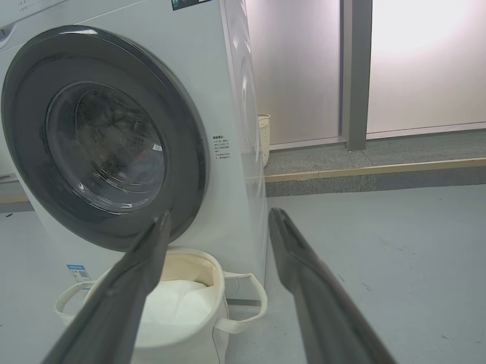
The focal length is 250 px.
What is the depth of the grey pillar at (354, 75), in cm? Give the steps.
Physical size ≈ 11.3 cm
Edges: (342, 75), (369, 75)
Size in pixels = 369 − 342 = 27 px
Distance from the camera = focal length × physical size / size in pixels = 250 × 11.3 / 27 = 104.6 cm
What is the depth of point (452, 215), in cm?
84.8
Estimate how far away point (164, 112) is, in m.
0.458
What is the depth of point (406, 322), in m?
0.553
